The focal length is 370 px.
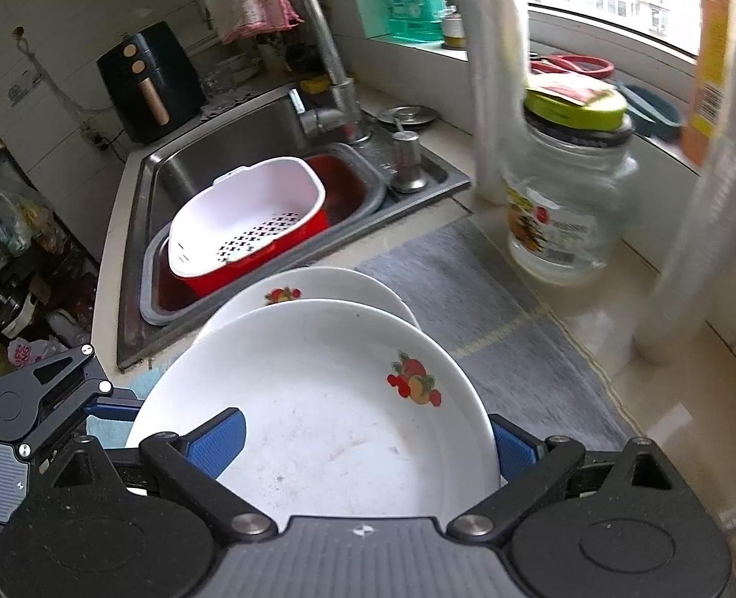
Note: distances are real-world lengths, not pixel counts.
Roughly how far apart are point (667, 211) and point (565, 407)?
0.187m

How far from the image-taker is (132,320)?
1.271 feet

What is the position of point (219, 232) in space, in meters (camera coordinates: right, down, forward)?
(-0.221, -0.102, 0.536)

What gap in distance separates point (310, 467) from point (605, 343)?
0.229 m

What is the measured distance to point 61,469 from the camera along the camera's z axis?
5.9 cm

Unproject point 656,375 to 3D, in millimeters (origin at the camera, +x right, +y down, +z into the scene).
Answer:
(215, 52, 219)

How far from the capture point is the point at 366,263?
341mm

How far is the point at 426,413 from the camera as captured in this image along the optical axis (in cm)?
14.1

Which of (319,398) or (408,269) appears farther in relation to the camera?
(408,269)

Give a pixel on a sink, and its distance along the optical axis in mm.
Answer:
(254, 132), 787 mm

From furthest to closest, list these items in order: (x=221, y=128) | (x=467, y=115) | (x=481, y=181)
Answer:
(x=221, y=128)
(x=467, y=115)
(x=481, y=181)

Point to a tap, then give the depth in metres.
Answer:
[330, 66], 0.433 metres

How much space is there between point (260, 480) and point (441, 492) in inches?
3.05

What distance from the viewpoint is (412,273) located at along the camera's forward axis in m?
0.321

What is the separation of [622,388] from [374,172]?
355 mm

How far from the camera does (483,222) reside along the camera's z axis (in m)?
0.350

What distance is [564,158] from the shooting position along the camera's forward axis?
0.706 feet

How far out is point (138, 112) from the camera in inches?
29.08

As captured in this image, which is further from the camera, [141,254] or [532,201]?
[141,254]

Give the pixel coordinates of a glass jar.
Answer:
[564, 192]
